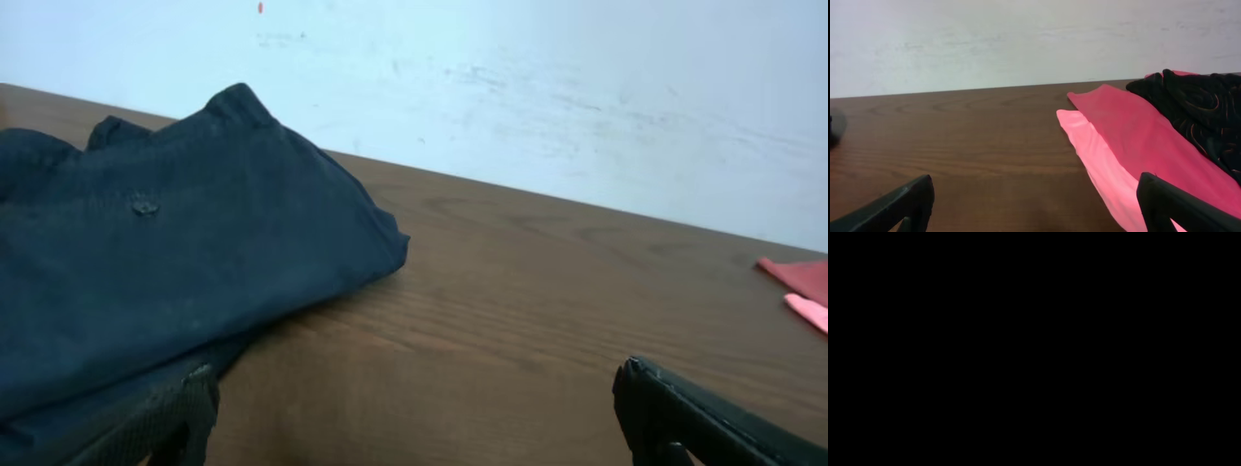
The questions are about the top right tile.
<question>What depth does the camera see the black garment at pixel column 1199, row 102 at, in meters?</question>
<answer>about 0.405m</answer>
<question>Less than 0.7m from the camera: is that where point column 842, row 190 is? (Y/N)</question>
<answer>Y</answer>
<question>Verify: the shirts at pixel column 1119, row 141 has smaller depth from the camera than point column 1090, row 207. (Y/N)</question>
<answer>N</answer>
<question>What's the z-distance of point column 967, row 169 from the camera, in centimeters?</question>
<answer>about 34.6cm</answer>
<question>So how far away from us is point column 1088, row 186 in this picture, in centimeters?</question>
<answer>about 29.4cm</answer>
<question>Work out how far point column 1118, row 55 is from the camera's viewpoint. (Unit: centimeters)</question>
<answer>about 55.0cm</answer>
